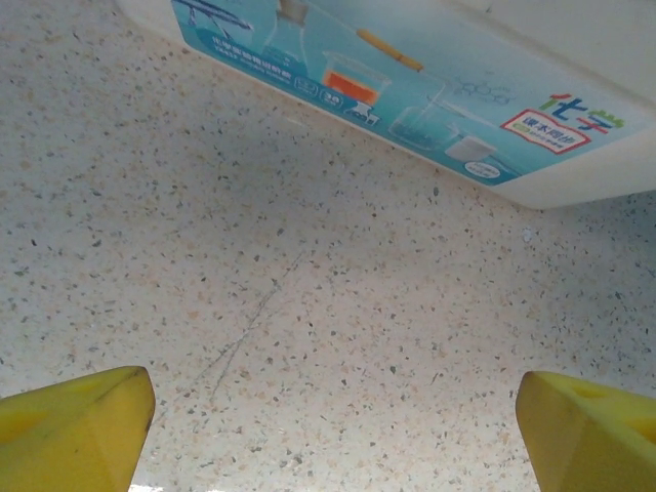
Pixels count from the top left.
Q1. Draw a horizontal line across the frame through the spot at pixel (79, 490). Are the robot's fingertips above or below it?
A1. above

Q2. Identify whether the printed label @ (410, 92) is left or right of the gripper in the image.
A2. right

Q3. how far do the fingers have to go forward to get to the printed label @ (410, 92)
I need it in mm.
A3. 109

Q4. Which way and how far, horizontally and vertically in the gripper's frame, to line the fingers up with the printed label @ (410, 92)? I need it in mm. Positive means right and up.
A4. [31, 54]

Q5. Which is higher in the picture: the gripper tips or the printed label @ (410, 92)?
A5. the printed label @ (410, 92)

